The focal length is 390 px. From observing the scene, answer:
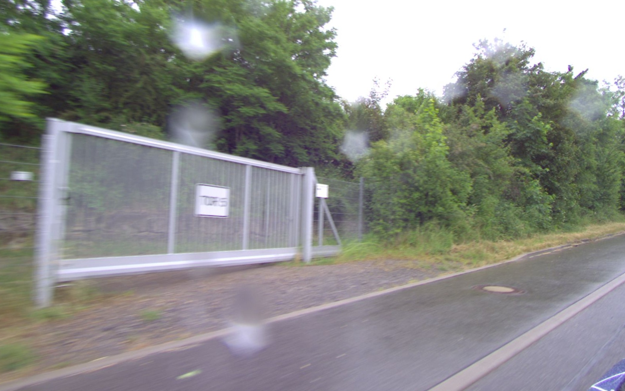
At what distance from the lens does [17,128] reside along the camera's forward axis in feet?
37.1

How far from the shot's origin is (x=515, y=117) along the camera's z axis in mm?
16684

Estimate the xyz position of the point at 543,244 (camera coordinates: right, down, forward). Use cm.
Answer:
(668, 138, 1178)

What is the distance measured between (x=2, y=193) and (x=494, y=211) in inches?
548

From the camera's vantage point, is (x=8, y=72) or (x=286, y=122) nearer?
(x=8, y=72)

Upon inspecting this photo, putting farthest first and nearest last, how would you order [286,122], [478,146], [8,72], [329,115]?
[286,122], [329,115], [478,146], [8,72]

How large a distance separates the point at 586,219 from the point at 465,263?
14.0 m

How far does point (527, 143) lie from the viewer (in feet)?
51.8

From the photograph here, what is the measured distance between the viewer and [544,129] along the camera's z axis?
15242 mm

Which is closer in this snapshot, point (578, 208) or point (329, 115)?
point (329, 115)

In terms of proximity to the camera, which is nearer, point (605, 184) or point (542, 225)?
point (542, 225)

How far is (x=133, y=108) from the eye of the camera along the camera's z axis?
1263cm

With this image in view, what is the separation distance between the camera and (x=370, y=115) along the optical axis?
23851mm

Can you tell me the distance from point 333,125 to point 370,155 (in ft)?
18.6

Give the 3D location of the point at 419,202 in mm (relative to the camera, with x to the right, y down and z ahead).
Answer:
(3014, 207, 11267)

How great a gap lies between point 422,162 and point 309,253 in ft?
15.0

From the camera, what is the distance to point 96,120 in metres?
13.0

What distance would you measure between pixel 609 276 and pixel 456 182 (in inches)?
178

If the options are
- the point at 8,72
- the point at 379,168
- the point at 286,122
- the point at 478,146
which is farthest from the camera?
the point at 286,122

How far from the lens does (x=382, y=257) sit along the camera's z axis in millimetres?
9306

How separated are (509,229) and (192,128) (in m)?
11.4

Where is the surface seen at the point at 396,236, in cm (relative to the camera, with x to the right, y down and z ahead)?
(228, 109, 1089)

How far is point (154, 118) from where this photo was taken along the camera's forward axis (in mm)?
12789
